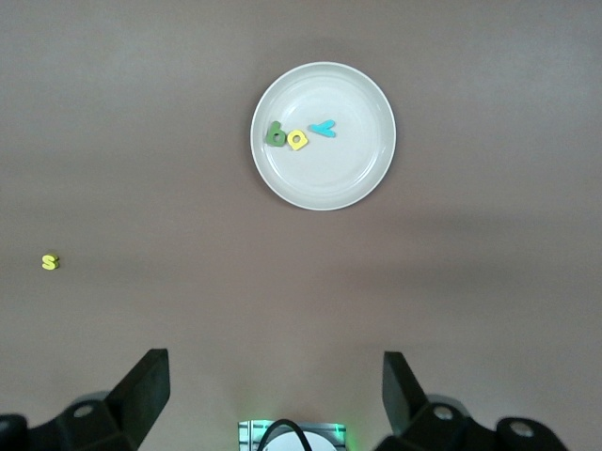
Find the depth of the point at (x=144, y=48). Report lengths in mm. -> It's roughly 489 mm from the lens.
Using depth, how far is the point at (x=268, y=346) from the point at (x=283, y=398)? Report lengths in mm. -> ~111 mm
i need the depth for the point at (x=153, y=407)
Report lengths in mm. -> It's 135 mm away.
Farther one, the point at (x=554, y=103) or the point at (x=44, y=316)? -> The point at (x=44, y=316), by depth.
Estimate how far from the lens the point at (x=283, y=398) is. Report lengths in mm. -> Estimated at 645 mm.
